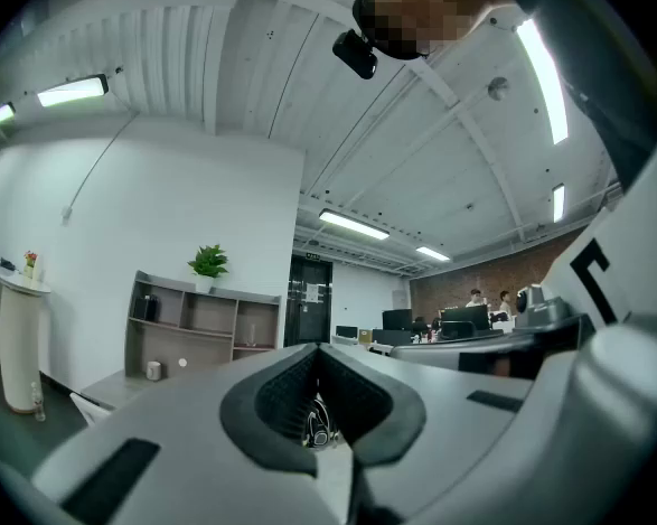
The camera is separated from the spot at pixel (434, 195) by 221 centimeters.
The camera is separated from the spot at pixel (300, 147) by 161 centimeters.
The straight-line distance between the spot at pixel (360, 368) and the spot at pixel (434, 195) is 286 centimeters.
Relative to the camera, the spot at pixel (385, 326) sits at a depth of 280 centimeters.
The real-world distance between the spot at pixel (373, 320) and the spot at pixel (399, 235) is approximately 258 centimeters.
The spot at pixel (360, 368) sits 8 centimeters from the camera.
